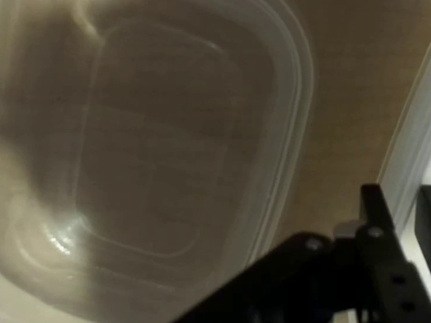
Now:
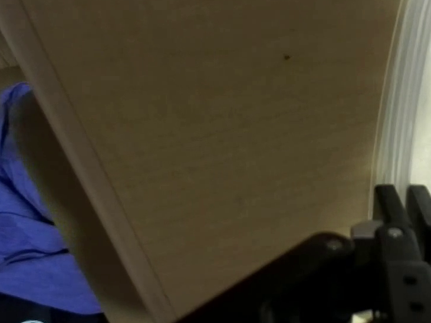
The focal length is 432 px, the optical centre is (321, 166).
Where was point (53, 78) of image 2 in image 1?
out of view
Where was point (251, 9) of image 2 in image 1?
out of view
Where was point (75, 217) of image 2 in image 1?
out of view
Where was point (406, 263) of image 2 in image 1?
on the gripper
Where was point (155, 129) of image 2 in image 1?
out of view
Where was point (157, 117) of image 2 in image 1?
out of view
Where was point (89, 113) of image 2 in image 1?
out of view
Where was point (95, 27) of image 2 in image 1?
out of view
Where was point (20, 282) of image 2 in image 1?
out of view
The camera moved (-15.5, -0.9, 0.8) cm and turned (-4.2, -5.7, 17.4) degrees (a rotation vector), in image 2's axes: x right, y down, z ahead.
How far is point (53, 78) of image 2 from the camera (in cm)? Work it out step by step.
Same point in image 1: out of view, so can't triangulate
Estimated depth ≈ 21.7 cm
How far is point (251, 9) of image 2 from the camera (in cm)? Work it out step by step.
Same point in image 1: out of view, so can't triangulate
Estimated depth ≈ 20.6 cm
